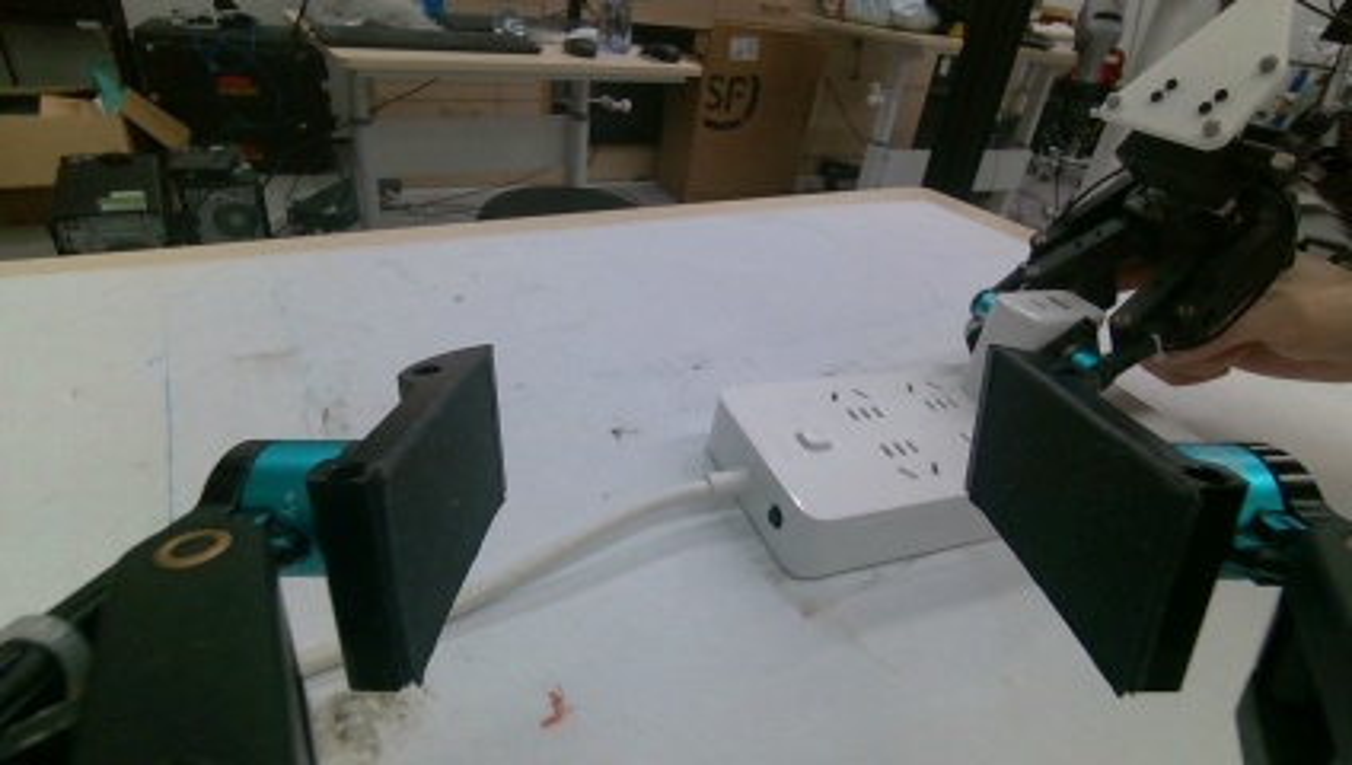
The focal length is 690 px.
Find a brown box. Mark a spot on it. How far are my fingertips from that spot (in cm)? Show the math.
Where the fingertips would meet: at (735, 428), depth ~ 11.4 cm
Brown box: at (738, 116), depth ~ 264.9 cm
Forward = object depth - fingertip depth = 264.9 - 11.4 = 253.5 cm
Right of the fingertips ~ 22.6 cm
Down from the fingertips ~ -102.8 cm
Straight-line distance = sqrt(forward**2 + right**2 + down**2) = sqrt(253.5**2 + 22.6**2 + (-102.8)**2) = 274.5 cm
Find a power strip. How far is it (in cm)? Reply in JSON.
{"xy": [852, 444], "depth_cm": 28.1}
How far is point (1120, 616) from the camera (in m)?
0.076
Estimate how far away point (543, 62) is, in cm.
140.2
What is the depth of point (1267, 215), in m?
0.282
